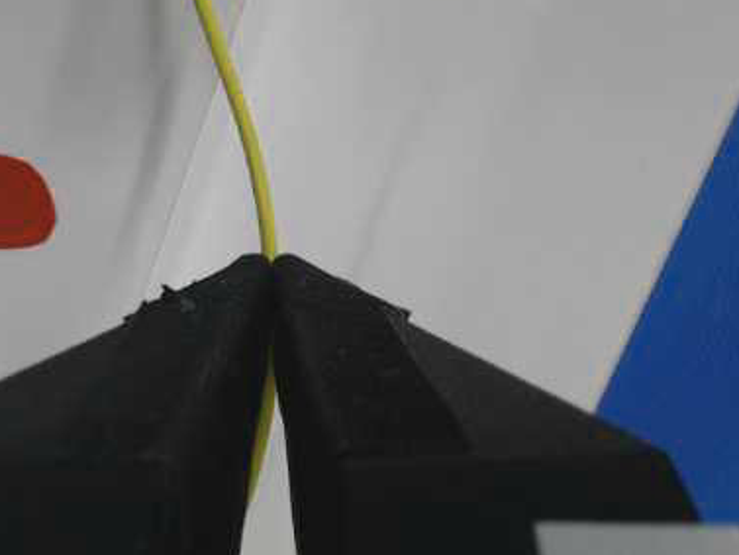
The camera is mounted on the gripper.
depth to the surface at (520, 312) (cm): 24
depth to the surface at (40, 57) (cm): 18
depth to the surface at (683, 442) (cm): 26
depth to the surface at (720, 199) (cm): 24
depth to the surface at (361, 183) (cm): 22
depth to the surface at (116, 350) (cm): 10
